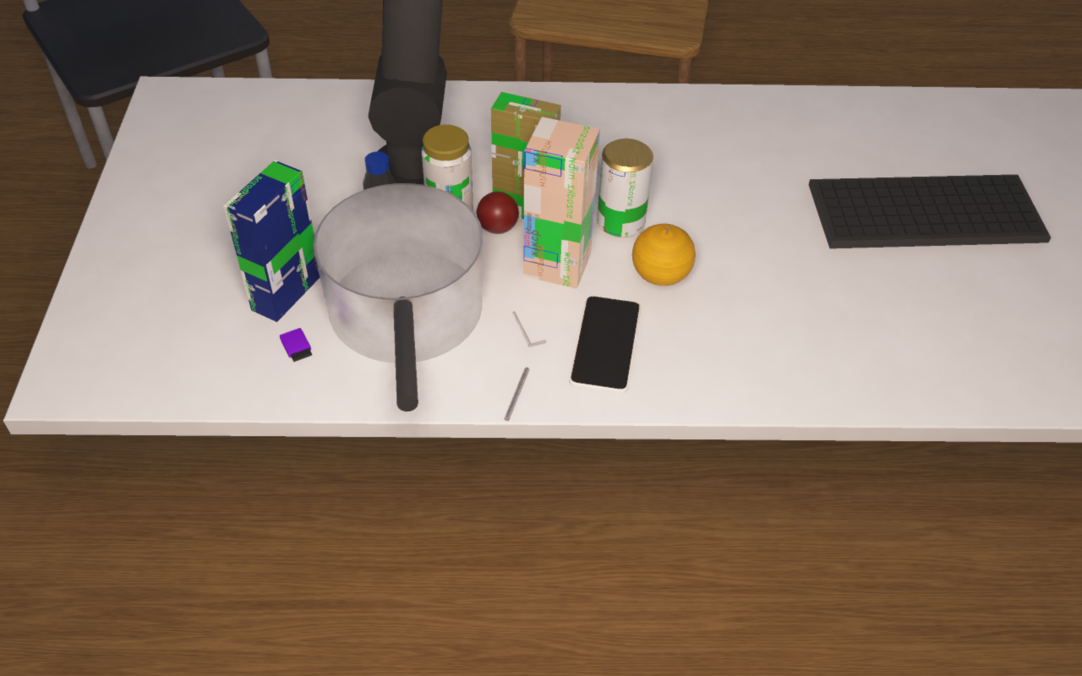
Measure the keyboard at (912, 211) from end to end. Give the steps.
Physical size ≈ 30.1 cm
Opposite edges: (818, 214), (1035, 208)
Size in pixels = √((1035 − 818)² + (214 − 208)²) = 217 px
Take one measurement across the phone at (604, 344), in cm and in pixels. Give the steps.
Physical size ≈ 7.1 cm
Opposite edges: (576, 340), (634, 349)
Size in pixels = √((634 − 576)² + (349 − 340)²) = 59 px
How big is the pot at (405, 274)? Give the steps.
Physical size ≈ 23.0 cm
Opposite edges: (342, 200), (462, 341)
Size in pixels = √((462 − 342)² + (341 − 200)²) = 185 px
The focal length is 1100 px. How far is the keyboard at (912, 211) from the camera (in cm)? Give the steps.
Depth = focal length × physical size ÷ size in pixels = 1100 × 30.1 ÷ 217 = 152.6 cm
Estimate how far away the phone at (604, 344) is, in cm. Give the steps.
Depth = focal length × physical size ÷ size in pixels = 1100 × 7.1 ÷ 59 = 132.4 cm
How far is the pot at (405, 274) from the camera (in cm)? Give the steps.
Depth = focal length × physical size ÷ size in pixels = 1100 × 23.0 ÷ 185 = 136.8 cm
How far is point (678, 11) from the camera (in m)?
2.539
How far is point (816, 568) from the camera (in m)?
2.106
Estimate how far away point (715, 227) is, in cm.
149.6
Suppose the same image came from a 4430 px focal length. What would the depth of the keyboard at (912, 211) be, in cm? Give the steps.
Depth = focal length × physical size ÷ size in pixels = 4430 × 30.1 ÷ 217 = 614.5 cm
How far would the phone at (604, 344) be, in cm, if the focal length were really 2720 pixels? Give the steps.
Depth = focal length × physical size ÷ size in pixels = 2720 × 7.1 ÷ 59 = 327.3 cm
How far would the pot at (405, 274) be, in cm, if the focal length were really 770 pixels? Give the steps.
Depth = focal length × physical size ÷ size in pixels = 770 × 23.0 ÷ 185 = 95.7 cm
